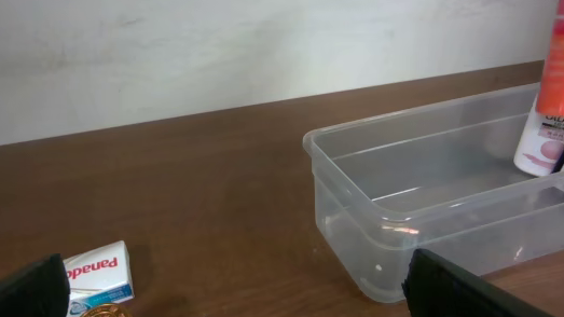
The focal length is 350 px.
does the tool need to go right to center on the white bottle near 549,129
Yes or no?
yes

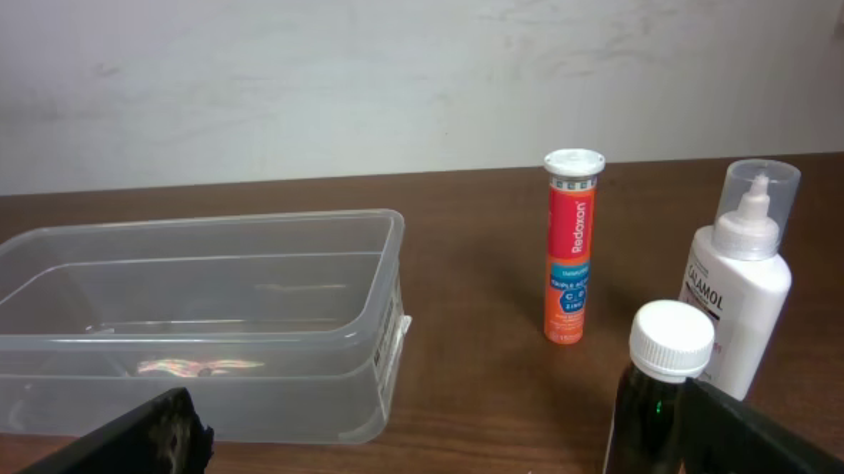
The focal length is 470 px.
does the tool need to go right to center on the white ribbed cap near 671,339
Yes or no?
yes

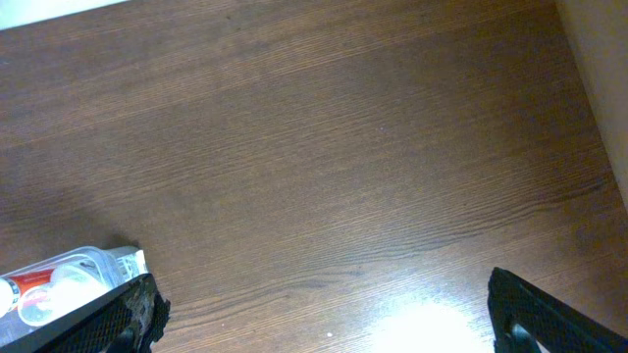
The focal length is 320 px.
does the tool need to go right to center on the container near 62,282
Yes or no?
no

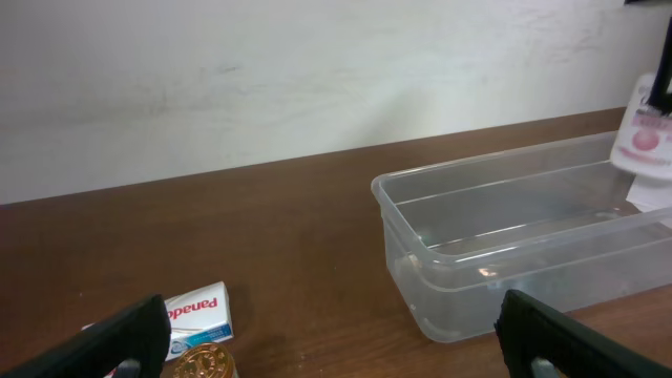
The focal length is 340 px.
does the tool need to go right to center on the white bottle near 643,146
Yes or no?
yes

